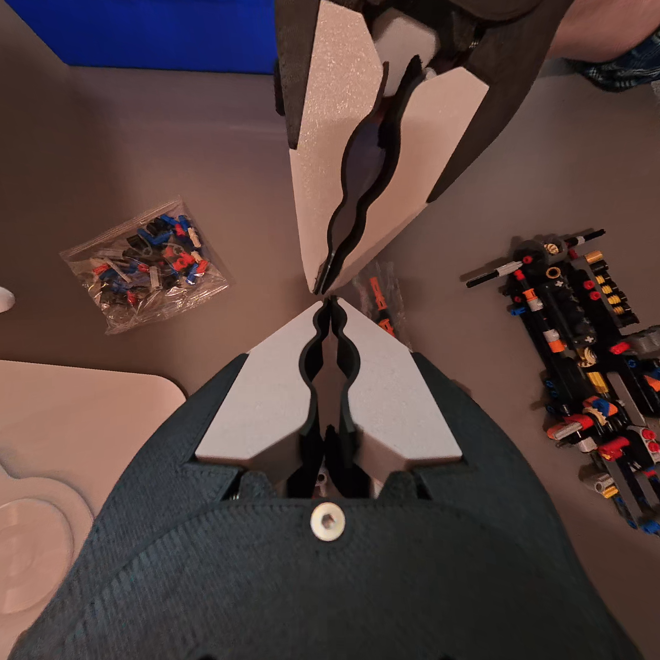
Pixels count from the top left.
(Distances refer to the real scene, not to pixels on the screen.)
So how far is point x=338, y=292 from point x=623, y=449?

About 21.1 cm.

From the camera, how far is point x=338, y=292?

About 21.2 cm.

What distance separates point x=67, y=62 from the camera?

About 22.5 cm.

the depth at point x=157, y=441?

About 6.7 cm.

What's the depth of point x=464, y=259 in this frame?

About 22.0 cm.

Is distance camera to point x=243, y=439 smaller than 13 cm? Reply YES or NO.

YES.

